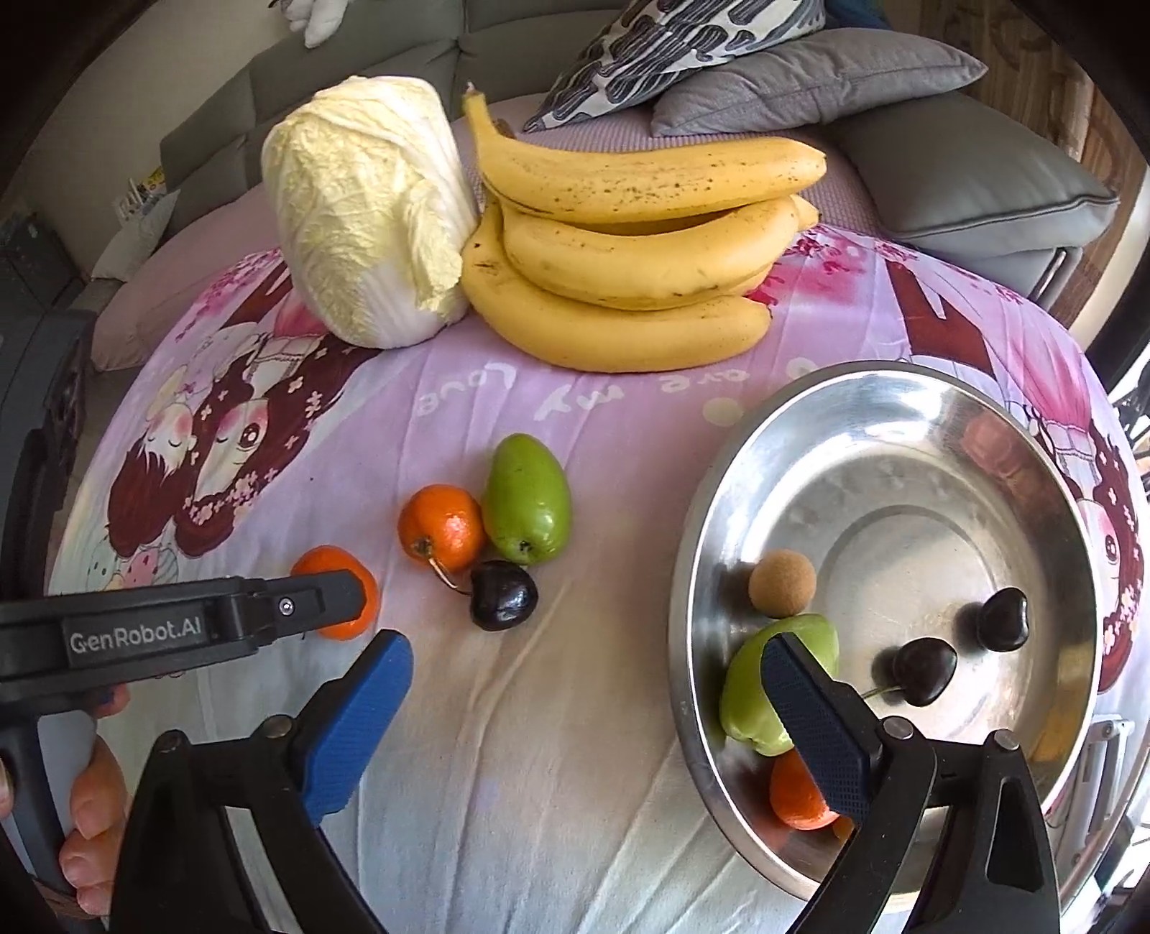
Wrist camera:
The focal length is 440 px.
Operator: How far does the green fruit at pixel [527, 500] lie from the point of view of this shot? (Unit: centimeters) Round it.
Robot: 17 cm
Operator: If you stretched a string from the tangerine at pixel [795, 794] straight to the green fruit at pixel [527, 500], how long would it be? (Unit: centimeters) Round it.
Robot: 14 cm
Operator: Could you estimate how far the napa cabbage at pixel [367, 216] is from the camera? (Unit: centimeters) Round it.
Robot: 15 cm
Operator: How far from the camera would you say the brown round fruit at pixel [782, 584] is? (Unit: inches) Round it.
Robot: 6 in
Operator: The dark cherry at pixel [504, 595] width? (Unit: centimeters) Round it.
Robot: 3 cm
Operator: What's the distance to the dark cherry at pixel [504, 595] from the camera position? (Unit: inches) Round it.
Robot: 6 in
